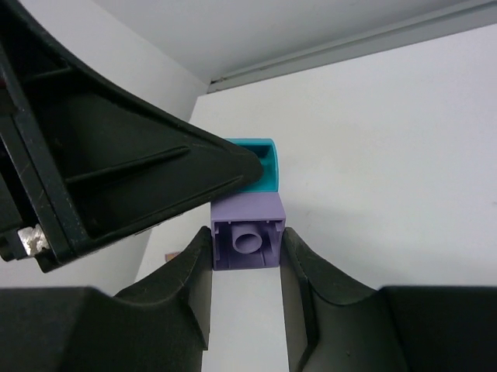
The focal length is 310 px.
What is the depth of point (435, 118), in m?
0.305
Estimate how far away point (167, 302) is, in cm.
6.2
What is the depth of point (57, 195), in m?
0.094
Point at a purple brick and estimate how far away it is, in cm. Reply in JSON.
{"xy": [247, 220], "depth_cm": 13.0}
